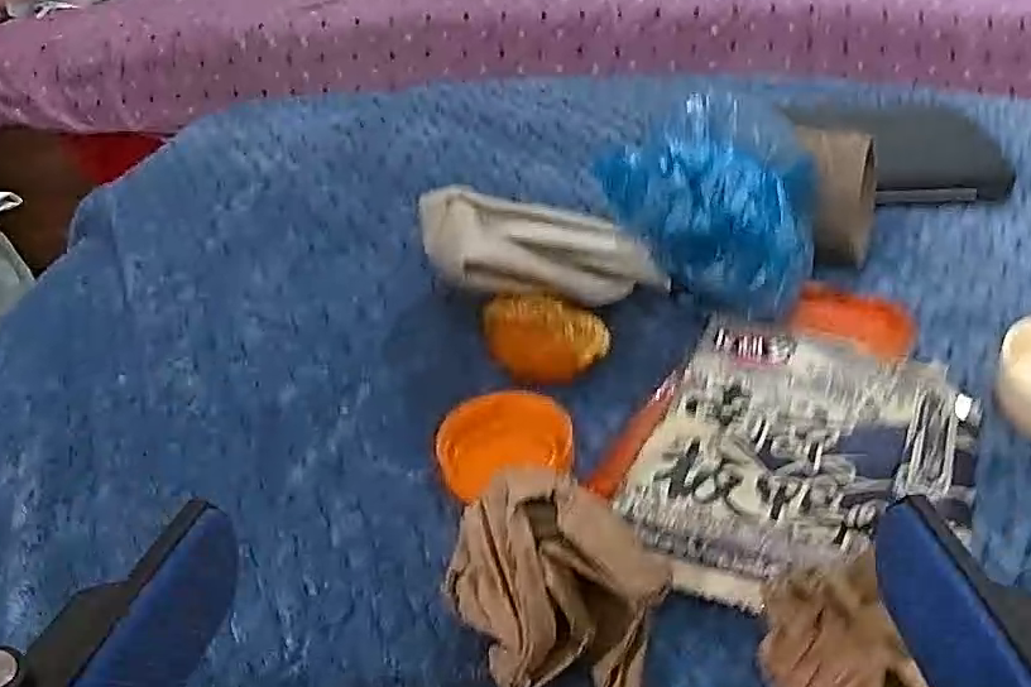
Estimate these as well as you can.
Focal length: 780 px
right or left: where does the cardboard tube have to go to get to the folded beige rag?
left
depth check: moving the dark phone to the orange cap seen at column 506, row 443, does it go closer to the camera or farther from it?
closer
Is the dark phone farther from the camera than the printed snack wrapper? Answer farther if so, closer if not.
farther
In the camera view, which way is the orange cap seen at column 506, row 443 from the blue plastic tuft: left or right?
left
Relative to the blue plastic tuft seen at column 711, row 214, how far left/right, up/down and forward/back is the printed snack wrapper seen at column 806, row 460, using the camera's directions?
0.020 meters right, 0.074 meters down, 0.043 meters back
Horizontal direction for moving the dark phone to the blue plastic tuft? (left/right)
left
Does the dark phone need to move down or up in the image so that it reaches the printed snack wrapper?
down
